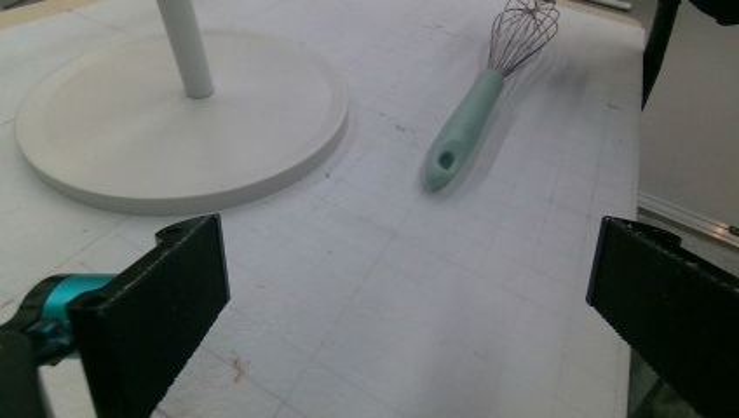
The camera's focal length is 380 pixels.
### Find out if the point at (506, 75) is farther than 0.7 m from the camera
no

### How far does the camera sit from the point at (462, 289) in meters? Roughly is fine. Just the number.
0.19

### What depth would a depth sensor at the camera report for the point at (232, 267) in meters? Roughly is fine. Just the number.
0.18

